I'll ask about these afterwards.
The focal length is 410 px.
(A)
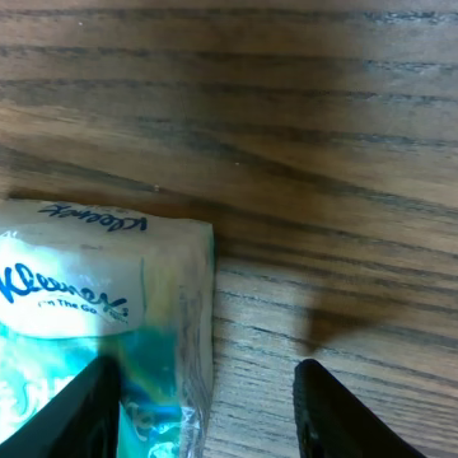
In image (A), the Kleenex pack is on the left.
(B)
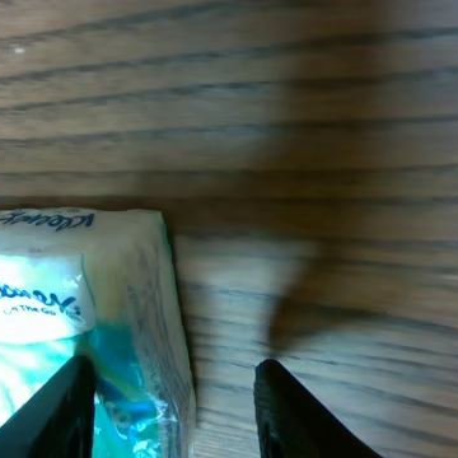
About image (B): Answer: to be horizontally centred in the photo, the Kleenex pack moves right.
